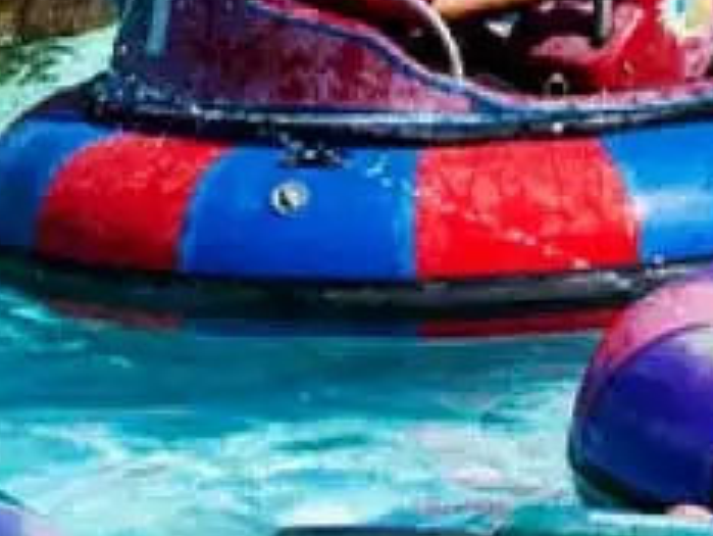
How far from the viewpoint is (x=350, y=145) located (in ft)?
28.6

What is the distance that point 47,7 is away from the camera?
1316 centimetres

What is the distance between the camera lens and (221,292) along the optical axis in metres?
8.72

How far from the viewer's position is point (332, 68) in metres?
8.78

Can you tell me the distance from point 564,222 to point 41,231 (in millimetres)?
1089

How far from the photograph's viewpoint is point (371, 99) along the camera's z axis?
8.76 metres

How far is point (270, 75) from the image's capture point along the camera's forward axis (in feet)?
29.0

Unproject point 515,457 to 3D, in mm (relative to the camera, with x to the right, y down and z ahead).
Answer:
(270, 323, 8111)

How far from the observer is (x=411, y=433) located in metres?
8.34

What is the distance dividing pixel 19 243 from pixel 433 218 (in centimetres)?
97

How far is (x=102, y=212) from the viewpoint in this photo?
8.86m

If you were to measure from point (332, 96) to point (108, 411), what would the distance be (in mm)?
732

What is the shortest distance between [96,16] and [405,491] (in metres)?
5.57

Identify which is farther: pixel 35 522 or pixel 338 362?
pixel 338 362

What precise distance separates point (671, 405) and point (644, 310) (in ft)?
1.18

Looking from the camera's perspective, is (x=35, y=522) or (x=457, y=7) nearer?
(x=35, y=522)

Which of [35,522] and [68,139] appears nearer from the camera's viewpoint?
[35,522]

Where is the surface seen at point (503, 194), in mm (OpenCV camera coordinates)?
(263, -132, 8554)

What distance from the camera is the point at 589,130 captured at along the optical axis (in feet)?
28.6

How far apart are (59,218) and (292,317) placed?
1.84 feet

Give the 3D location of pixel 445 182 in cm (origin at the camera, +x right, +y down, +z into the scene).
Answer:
(16, -16, 859)
